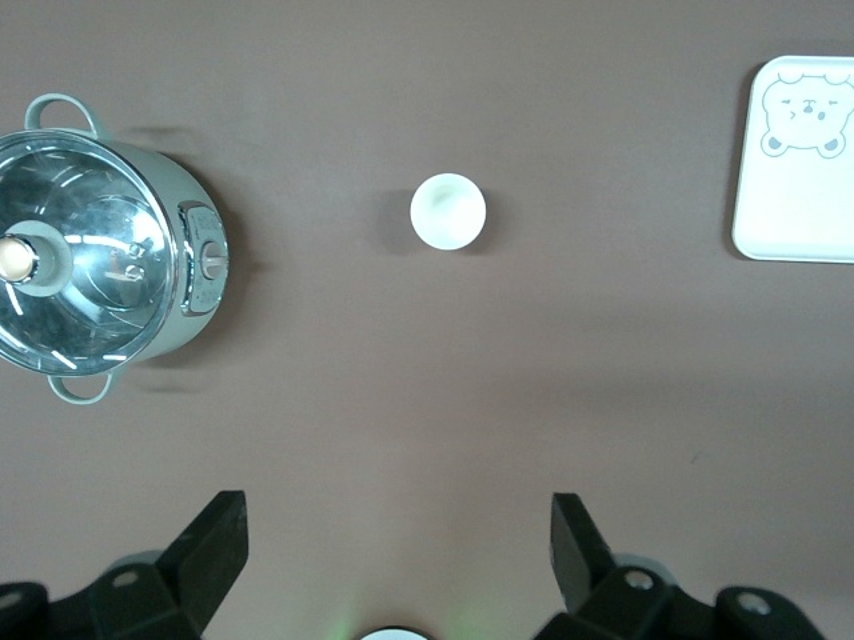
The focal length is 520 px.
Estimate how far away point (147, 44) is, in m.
0.595
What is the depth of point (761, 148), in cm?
58.3
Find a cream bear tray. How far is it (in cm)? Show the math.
Pixel: (801, 200)
Endpoints: (792, 56), (792, 260)
Apparent size = 260 - 56 = 204 px
Physical size ≈ 22.4 cm
Distance from the camera = focal length * physical size / apparent size = 520 * 22.4 / 204 = 57.1 cm
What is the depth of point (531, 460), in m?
0.658
